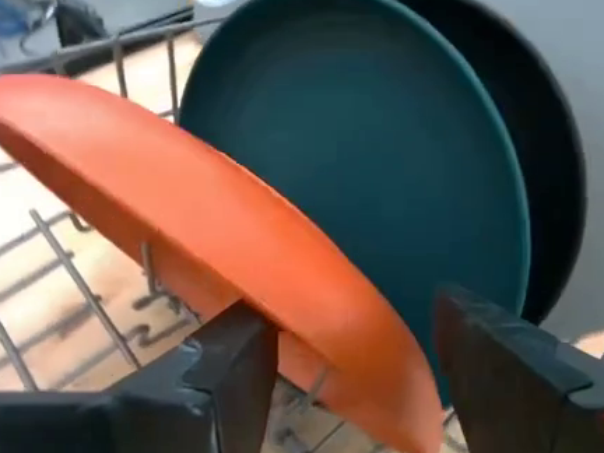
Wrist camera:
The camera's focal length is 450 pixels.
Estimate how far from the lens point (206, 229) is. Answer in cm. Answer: 9.1 cm
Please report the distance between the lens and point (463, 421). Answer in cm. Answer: 9.2 cm
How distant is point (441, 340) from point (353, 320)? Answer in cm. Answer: 2.1 cm
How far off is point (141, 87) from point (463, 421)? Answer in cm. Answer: 43.9 cm
